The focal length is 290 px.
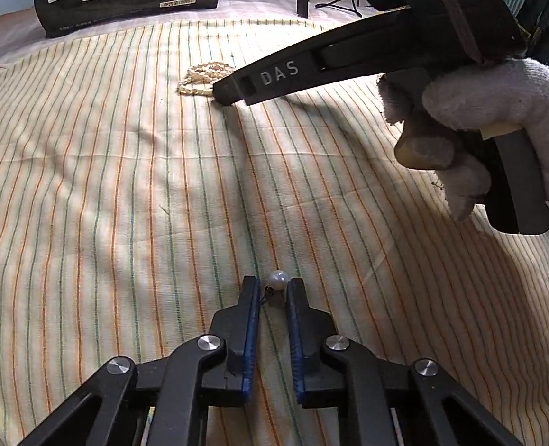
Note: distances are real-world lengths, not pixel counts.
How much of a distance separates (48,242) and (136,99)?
0.116 m

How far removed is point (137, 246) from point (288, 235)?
0.237 ft

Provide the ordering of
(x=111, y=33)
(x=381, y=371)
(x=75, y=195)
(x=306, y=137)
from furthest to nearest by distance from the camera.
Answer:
(x=111, y=33) → (x=306, y=137) → (x=75, y=195) → (x=381, y=371)

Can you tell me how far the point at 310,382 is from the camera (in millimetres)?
68

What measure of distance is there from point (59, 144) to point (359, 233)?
0.187 meters

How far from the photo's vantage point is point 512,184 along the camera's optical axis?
0.365 feet

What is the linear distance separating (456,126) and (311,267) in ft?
0.297

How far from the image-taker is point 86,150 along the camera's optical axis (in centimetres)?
14.4

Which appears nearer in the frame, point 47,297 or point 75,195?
point 47,297

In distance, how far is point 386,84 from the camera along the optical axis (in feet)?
0.419

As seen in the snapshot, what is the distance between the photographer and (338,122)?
193 millimetres

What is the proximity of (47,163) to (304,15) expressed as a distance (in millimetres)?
371

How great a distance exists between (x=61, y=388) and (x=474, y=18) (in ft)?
0.681

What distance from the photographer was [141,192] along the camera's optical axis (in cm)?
13.8

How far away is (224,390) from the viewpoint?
0.065 m

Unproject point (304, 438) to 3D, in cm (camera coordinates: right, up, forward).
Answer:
(1.3, -8.7, 9.4)

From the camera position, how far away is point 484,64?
7.3 centimetres

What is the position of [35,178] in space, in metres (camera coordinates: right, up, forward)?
(-0.139, 0.025, 0.127)

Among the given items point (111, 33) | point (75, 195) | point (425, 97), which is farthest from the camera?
point (111, 33)

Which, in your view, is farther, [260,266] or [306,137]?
[306,137]

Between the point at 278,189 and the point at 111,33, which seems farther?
the point at 111,33

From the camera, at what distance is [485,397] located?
0.109m

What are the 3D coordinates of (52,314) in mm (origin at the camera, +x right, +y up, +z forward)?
(-98, -42, 97)
